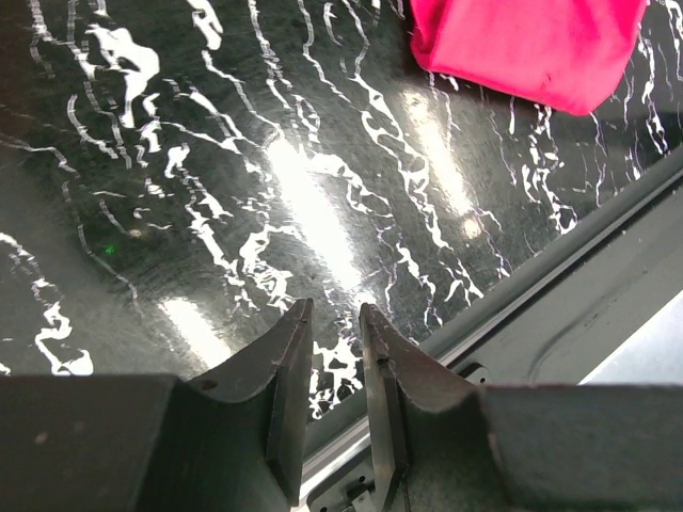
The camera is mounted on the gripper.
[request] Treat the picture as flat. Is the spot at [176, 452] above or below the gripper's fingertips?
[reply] In the picture, the spot at [176, 452] is below the gripper's fingertips.
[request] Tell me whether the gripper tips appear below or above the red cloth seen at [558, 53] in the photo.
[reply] In the photo, the gripper tips are below the red cloth seen at [558, 53].
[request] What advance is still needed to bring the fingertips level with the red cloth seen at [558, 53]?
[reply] 27.0 centimeters ahead.
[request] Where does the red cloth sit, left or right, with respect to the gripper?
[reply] Pretty sure it's right.
